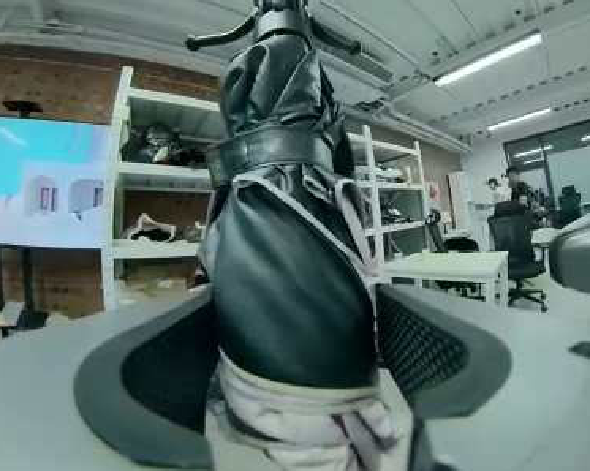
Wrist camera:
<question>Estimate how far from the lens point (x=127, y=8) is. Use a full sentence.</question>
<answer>The distance from the camera to point (x=127, y=8) is 45.1 inches.</answer>
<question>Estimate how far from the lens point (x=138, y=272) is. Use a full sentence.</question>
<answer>The distance from the camera to point (x=138, y=272) is 58.2 inches.</answer>
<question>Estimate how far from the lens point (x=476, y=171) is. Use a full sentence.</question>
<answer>The distance from the camera to point (x=476, y=171) is 186.0 inches.</answer>
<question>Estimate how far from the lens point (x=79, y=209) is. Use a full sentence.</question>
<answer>The distance from the camera to point (x=79, y=209) is 41.3 inches.</answer>
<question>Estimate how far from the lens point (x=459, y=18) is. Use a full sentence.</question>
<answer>The distance from the camera to point (x=459, y=18) is 53.2 inches.</answer>
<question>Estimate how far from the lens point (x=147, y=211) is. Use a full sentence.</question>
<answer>The distance from the camera to point (x=147, y=211) is 64.0 inches.</answer>
